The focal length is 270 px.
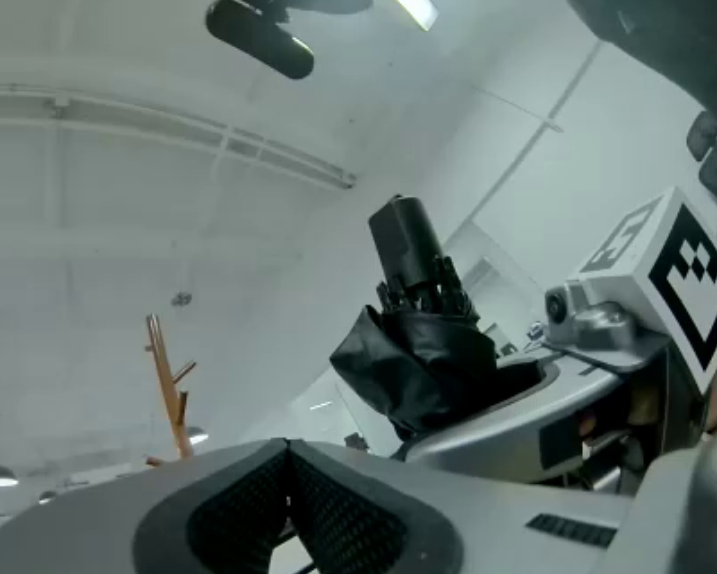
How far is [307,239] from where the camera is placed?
3.324 m

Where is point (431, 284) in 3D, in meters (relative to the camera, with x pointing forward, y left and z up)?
(0.160, -0.042, 0.002)

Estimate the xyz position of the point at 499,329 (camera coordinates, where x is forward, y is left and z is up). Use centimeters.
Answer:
(481.4, -254.3, -71.4)

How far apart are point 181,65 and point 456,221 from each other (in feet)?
7.858

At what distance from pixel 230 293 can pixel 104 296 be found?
156.9 cm

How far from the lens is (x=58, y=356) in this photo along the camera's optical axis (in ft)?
6.674

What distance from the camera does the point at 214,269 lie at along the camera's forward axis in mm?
2870

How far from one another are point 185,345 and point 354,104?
376.8 cm

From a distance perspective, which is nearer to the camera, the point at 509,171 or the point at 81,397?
the point at 509,171

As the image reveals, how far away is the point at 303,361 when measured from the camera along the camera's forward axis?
10.944ft

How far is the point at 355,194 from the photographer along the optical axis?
2.950 metres

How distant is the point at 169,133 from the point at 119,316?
227.1 cm

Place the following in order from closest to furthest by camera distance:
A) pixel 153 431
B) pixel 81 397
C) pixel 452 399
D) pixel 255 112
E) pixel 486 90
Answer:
pixel 452 399 → pixel 255 112 → pixel 486 90 → pixel 81 397 → pixel 153 431

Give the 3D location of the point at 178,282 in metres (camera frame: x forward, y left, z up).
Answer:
(2.654, 2.046, 0.080)

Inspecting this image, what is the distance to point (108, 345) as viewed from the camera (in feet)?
8.183

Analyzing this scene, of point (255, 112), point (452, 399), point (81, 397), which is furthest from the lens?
point (81, 397)

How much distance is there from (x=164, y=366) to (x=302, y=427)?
448.6 centimetres

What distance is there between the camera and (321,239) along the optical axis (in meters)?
3.199

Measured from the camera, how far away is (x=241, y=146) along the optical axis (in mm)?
1966

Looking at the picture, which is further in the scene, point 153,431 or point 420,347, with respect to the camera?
point 153,431

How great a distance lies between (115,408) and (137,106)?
4.799 m

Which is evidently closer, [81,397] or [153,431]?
[81,397]

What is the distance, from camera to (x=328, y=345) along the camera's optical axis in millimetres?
3128
